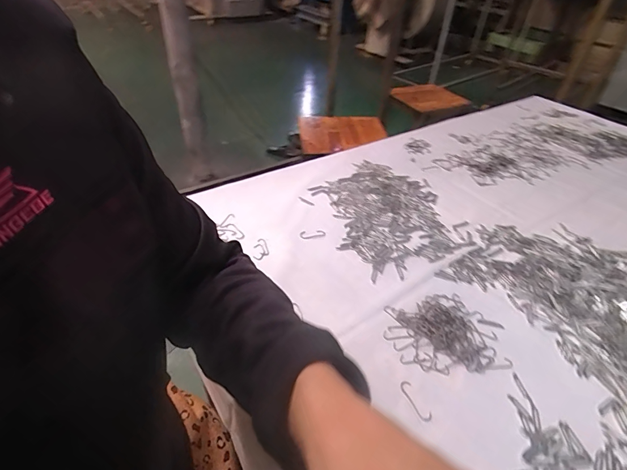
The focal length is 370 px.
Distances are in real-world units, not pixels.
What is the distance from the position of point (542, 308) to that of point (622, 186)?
0.471 m

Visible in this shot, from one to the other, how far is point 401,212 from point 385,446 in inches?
21.80

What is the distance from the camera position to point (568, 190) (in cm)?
74.5

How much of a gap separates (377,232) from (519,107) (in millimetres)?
773

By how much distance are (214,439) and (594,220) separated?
28.05 inches

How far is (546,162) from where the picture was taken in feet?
2.766

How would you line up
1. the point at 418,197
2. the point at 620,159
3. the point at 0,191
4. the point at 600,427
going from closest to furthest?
the point at 0,191, the point at 600,427, the point at 418,197, the point at 620,159

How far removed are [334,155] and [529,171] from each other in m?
0.423

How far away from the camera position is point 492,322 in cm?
49.1

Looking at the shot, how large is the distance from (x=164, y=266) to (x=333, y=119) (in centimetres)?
120.4

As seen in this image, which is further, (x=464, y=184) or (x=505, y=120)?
(x=505, y=120)

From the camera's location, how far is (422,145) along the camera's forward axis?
875 millimetres

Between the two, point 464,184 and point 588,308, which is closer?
point 588,308

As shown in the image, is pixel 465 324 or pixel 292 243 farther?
pixel 292 243

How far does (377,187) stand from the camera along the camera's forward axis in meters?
0.716

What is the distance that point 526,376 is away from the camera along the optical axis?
432 millimetres

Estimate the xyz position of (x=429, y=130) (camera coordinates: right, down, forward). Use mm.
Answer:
(295, -266, 938)

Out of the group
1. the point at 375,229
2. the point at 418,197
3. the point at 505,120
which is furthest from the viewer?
the point at 505,120

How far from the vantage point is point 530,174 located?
2.588 feet

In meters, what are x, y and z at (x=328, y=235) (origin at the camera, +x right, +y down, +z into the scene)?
(0.025, 0.000, 0.609)

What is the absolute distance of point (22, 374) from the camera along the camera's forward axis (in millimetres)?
184

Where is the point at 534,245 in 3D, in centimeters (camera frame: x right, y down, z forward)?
(36.2, 1.7, 60.4)

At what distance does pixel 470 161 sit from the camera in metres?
0.820
